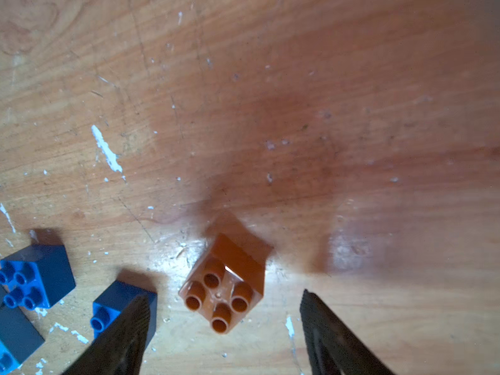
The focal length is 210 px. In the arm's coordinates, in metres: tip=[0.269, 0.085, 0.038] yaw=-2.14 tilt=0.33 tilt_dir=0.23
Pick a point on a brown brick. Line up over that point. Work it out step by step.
Brown brick: pixel (221, 284)
Spot straight below the gripper: (228, 298)
Offset right in the image ~ -0.004 m
Offset up in the image ~ 0.006 m
Image right, in the arm's axes = (cos(yaw), sin(yaw)) = (cos(-2.14), sin(-2.14)) = (-0.539, -0.842)
Image up, in the arm's axes = (-sin(yaw), cos(yaw)) = (0.842, -0.539)
Move = offset right * image right + offset up * image up = -0.004 * (-0.539, -0.842) + 0.006 * (0.842, -0.539) = (0.007, 0.000) m
Target = tip + move = (0.269, 0.085) + (0.007, 0.000) = (0.276, 0.085) m
Distance to move = sqrt(0.007**2 + 0.000**2) = 0.007 m
Lined up to begin with (within 0.02 m)? 0.007 < 0.02, so yes
